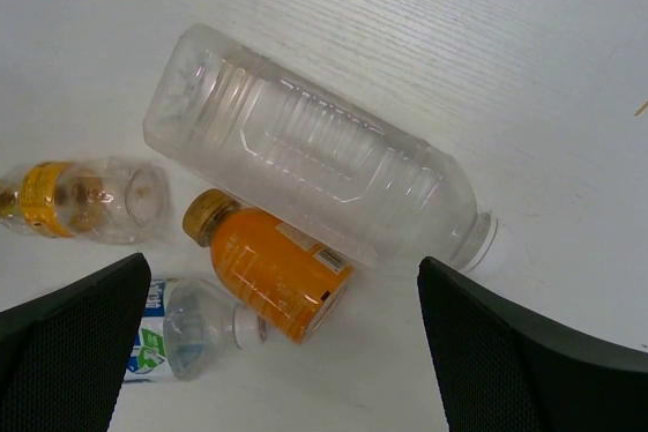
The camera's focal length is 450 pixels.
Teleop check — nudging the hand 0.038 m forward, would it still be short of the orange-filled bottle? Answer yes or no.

yes

